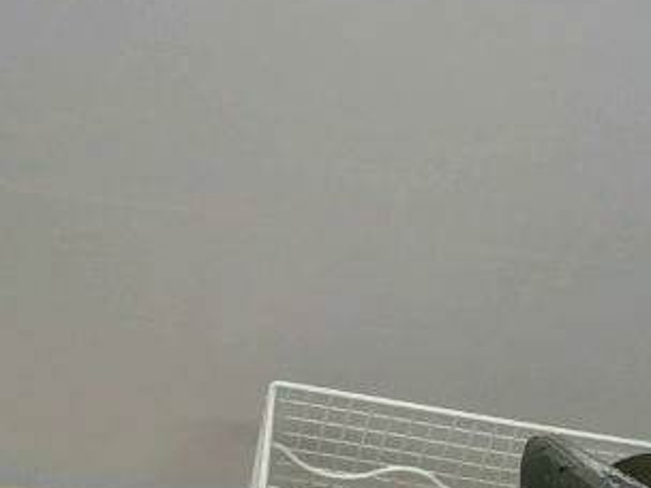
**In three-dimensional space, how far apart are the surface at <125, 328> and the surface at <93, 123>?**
Approximately 5.5 inches

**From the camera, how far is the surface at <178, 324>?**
Approximately 23.3 inches

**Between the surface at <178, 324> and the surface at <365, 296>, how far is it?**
Approximately 4.8 inches

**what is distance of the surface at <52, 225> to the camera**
Approximately 21.7 inches

